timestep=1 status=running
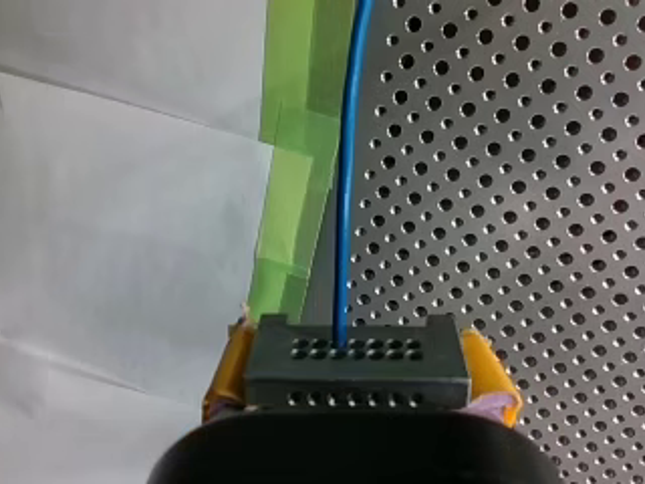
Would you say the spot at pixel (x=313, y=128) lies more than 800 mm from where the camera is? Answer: no
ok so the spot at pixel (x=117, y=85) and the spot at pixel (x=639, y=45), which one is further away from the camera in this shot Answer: spot at pixel (x=117, y=85)
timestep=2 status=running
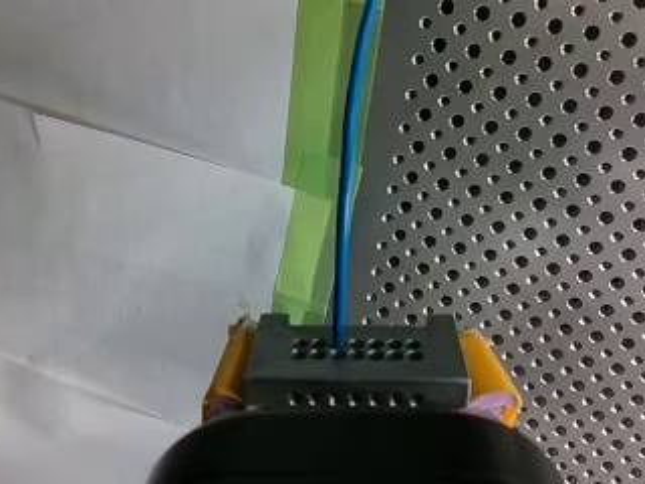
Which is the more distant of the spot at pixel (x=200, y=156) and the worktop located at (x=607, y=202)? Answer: spot at pixel (x=200, y=156)
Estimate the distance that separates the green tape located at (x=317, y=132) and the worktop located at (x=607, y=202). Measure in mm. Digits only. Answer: 183
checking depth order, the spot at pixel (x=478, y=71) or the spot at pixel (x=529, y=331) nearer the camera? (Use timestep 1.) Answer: spot at pixel (x=478, y=71)
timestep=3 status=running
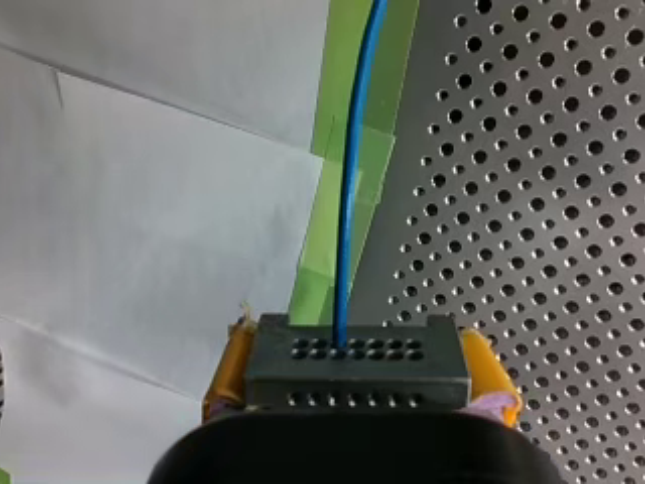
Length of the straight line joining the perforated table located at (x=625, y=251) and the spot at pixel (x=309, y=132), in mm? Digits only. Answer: 205
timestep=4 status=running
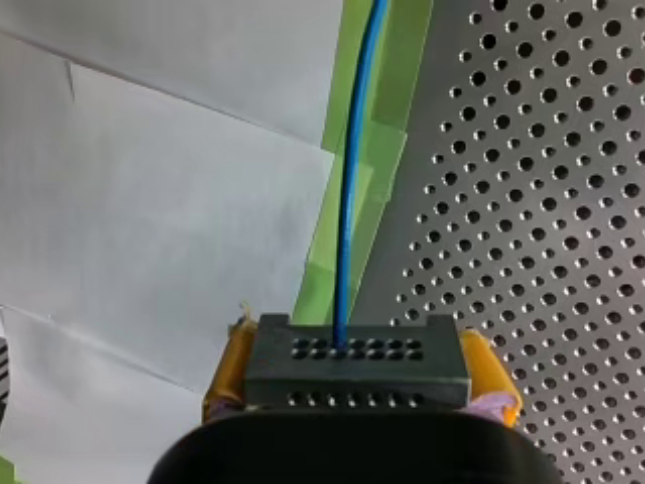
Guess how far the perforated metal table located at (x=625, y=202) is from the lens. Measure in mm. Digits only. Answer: 344
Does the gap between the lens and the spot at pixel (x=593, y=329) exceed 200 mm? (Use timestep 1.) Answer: yes
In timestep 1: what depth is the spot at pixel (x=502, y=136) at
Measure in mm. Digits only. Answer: 355
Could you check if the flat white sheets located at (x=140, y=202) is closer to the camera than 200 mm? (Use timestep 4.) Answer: no
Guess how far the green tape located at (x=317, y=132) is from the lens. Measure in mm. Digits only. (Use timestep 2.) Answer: 387
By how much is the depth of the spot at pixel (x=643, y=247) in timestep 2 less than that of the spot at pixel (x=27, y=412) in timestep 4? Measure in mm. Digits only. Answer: 242
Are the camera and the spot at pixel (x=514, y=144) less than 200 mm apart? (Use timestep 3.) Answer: no
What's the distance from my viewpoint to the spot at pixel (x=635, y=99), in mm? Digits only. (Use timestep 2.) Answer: 337
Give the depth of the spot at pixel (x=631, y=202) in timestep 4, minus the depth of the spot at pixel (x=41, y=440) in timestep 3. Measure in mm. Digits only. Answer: -258
